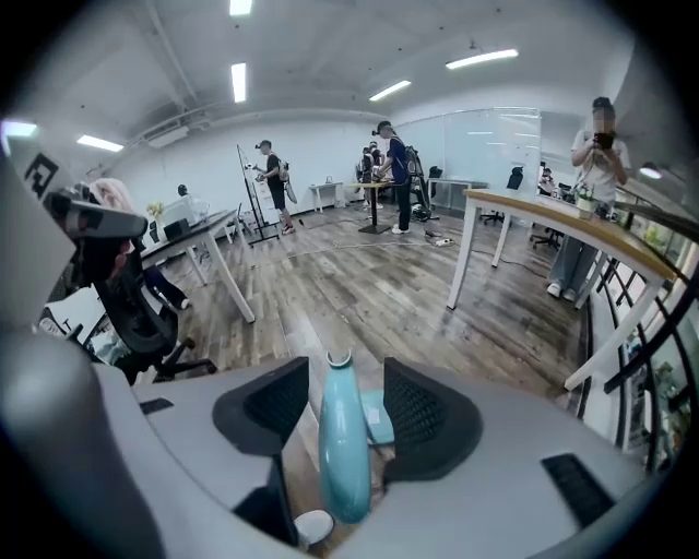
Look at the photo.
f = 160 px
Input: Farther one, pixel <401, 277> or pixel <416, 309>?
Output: Pixel <401, 277>
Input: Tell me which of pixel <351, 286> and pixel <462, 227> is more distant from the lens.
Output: Pixel <462, 227>
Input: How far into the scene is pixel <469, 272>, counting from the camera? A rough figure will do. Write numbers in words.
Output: One hundred thirty-six centimetres
